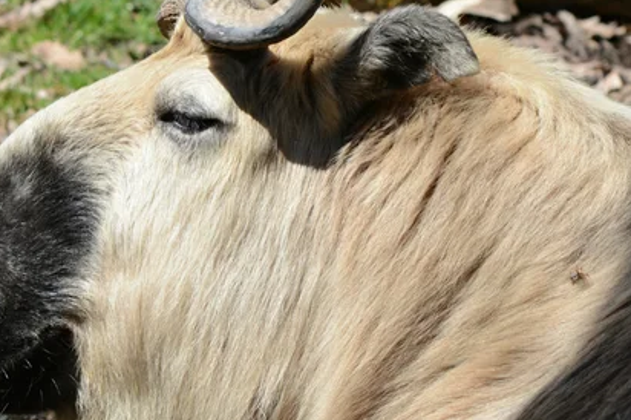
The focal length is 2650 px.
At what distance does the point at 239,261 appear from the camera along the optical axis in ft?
22.6

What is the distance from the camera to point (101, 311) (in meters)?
6.99

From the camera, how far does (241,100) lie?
6.96 metres

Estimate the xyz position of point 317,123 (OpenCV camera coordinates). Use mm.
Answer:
(6, -228, 6986)

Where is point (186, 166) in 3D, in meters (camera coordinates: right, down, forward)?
(-0.34, -0.11, 6.94)

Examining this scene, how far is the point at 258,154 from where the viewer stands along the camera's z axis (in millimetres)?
6935

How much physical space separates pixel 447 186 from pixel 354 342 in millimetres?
471

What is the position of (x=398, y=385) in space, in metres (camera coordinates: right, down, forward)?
(0.21, 0.44, 6.62)

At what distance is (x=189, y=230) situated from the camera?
688 centimetres

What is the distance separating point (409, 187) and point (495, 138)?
10.1 inches

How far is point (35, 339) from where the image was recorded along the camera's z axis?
23.0ft

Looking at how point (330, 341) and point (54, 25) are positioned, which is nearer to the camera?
point (330, 341)

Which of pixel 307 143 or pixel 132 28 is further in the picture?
pixel 132 28

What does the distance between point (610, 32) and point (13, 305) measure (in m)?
8.10

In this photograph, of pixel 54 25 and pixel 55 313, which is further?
pixel 54 25

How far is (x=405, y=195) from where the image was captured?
6812 mm

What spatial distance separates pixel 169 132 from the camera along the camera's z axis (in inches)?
275

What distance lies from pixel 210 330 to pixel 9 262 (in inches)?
21.7

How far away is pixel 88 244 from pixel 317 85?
74 cm

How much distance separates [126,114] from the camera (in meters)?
7.10

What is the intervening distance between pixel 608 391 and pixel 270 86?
5.14 feet
